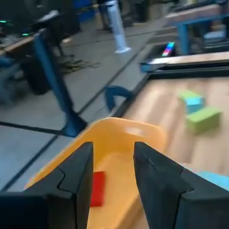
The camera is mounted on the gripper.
Query: What advance is still needed to bring the fingertips level with the red block at (97, 188)?
(A) 18.5 centimeters
(B) 10.5 centimeters
Result: (A) 18.5 centimeters
Query: What advance is still needed to bring the fingertips level with the yellow bin at (108, 150)?
(A) 26.6 centimeters
(B) 55.5 centimeters
Result: (A) 26.6 centimeters
Query: Left or right: which way must the jaws travel to line up with the red block at (97, 188)?
(A) right
(B) left
Result: (B) left
Query: My hand camera: how far up or down to the red block at (97, 188) from my aim?
(A) up: 17.5 centimeters
(B) down: 17.5 centimeters
Result: (B) down: 17.5 centimeters
